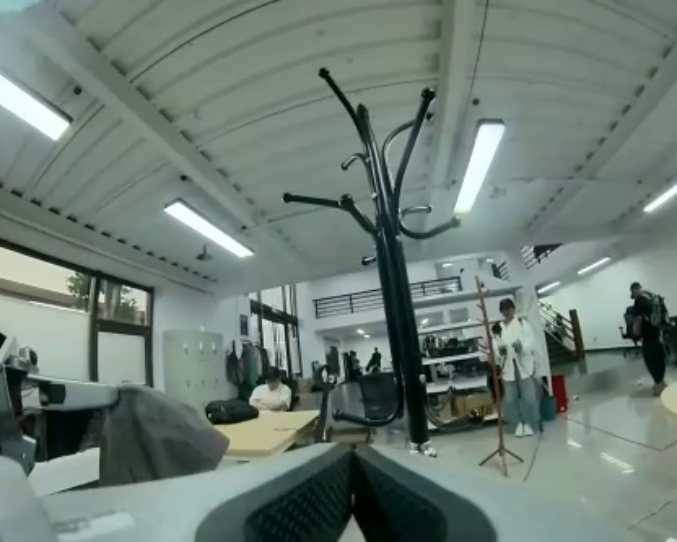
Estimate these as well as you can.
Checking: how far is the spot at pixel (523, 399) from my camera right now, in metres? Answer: 2.002 metres
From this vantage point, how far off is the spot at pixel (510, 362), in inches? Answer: 85.2 inches
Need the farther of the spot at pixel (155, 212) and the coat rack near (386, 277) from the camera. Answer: The spot at pixel (155, 212)
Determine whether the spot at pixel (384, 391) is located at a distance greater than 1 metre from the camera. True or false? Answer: True
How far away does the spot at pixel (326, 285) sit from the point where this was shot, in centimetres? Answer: 503.3 centimetres
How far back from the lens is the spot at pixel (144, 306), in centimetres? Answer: 316.0 centimetres
